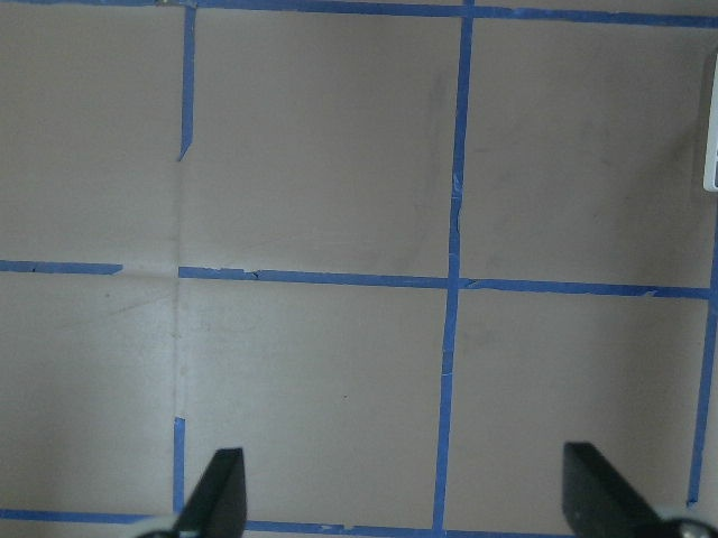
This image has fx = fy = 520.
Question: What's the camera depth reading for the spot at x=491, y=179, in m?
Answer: 0.466

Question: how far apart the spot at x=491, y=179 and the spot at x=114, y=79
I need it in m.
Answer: 0.346

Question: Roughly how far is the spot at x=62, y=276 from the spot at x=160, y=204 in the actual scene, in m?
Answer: 0.114

